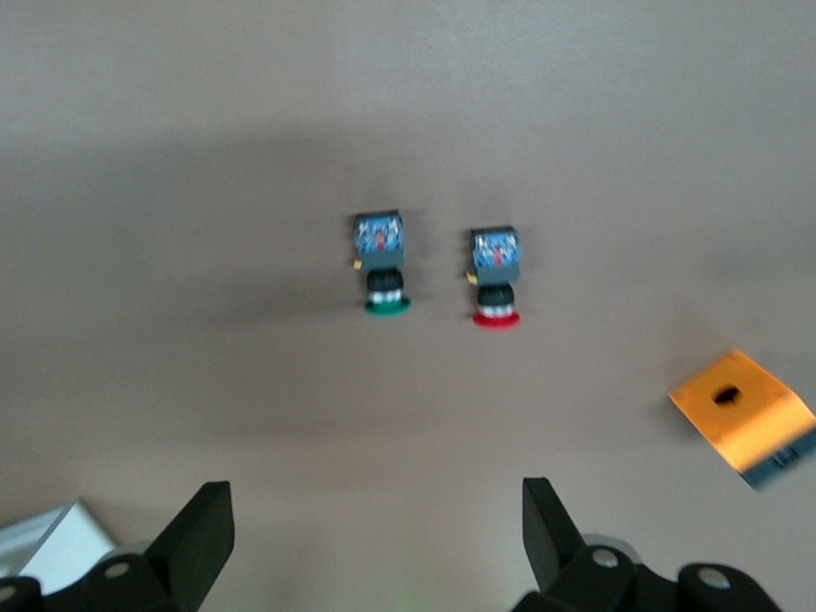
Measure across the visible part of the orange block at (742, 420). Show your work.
Physical size: about 7.2 cm
Edges: (713, 447), (784, 384)
Apparent size = sqrt((784 - 713)^2 + (447 - 384)^2) = 95 px
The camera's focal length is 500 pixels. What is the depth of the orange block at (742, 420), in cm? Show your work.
Depth = focal length * physical size / apparent size = 500 * 7.2 / 95 = 37.9 cm
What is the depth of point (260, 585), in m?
0.549
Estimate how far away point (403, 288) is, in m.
0.409
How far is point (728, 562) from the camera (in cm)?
54.5
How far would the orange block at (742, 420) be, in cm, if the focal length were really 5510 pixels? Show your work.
Depth = focal length * physical size / apparent size = 5510 * 7.2 / 95 = 417.6 cm
